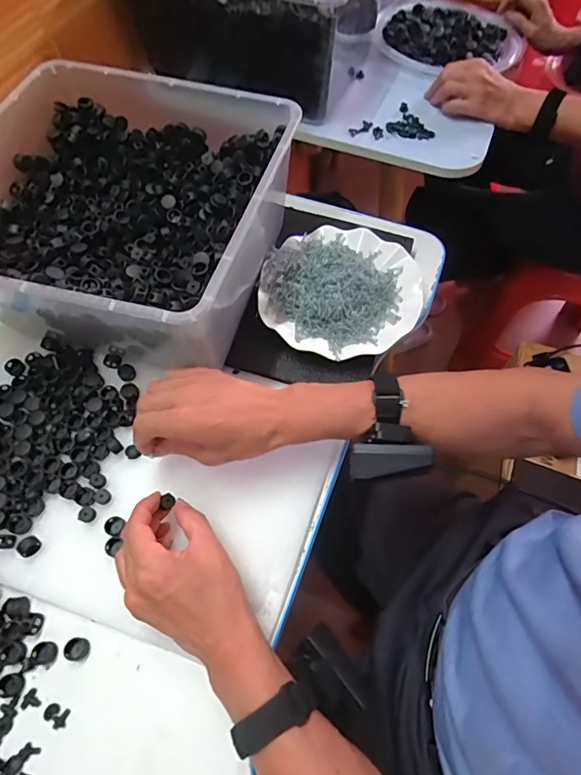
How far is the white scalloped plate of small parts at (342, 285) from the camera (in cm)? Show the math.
Edges: (257, 293), (424, 293)
True size ≈ 19.3 cm
Apparent size = 424 - 257 = 167 px
Focal length ≈ 460 px
Distance = focal length * true size / apparent size = 460 * 19.3 / 167 = 53.2 cm
